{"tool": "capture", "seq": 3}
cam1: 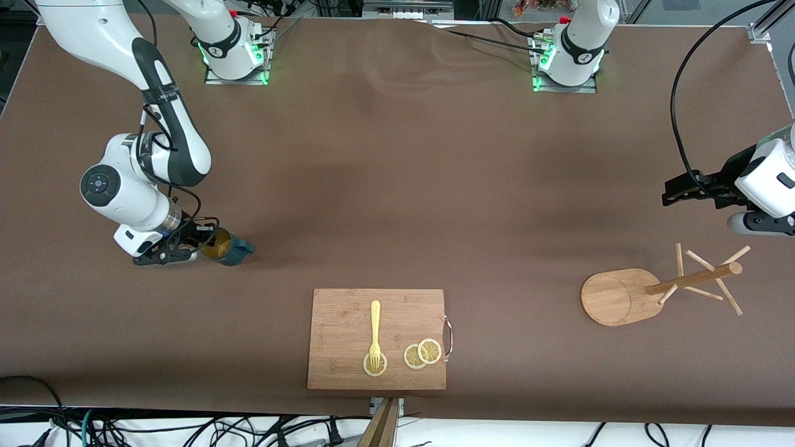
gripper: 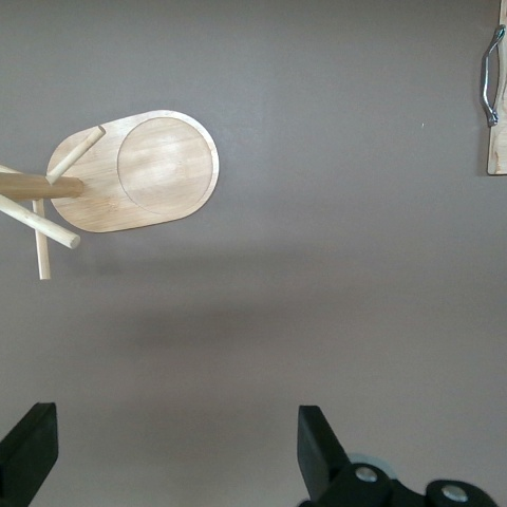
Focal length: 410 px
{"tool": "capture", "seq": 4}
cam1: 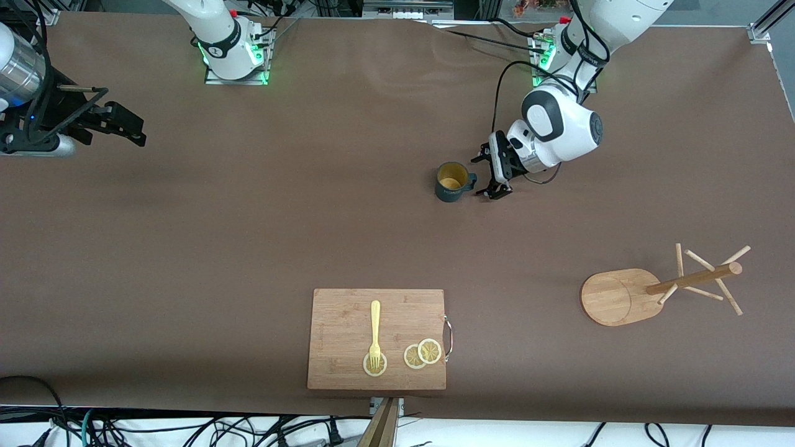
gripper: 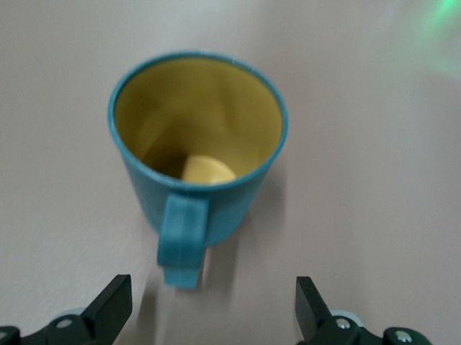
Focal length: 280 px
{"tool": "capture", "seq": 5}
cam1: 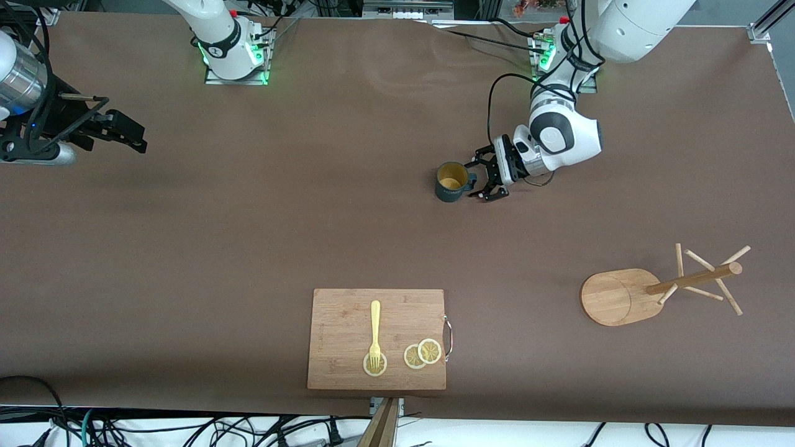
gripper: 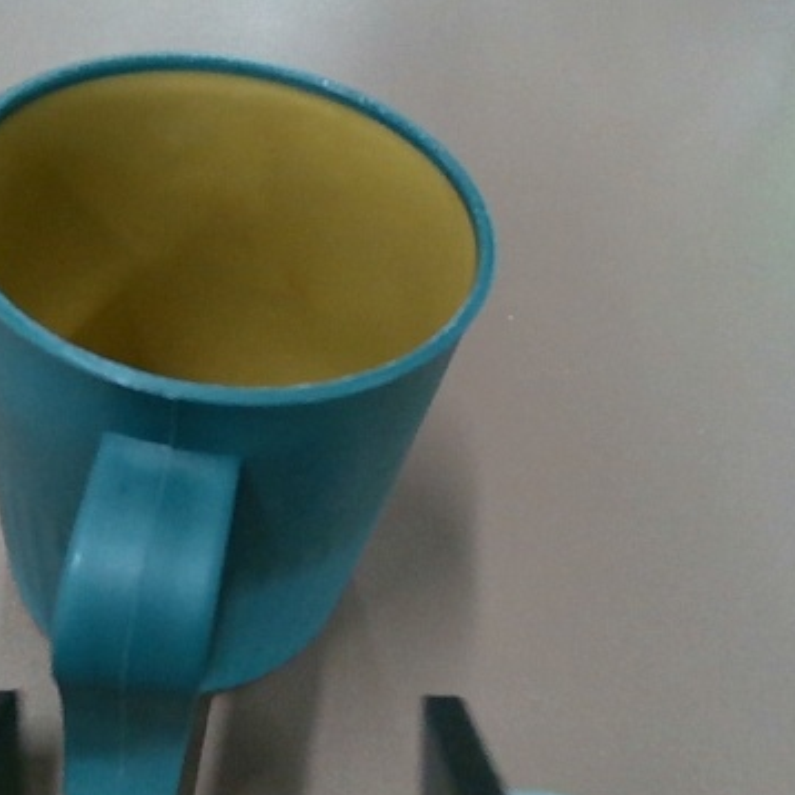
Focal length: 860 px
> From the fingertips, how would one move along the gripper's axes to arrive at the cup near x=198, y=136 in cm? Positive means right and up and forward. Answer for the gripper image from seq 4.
-1.5, 8.7, 4.8
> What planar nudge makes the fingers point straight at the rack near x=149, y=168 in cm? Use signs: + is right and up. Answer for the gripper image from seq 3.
-6.1, 14.3
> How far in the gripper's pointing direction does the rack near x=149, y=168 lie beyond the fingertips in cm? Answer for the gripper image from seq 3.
35.9
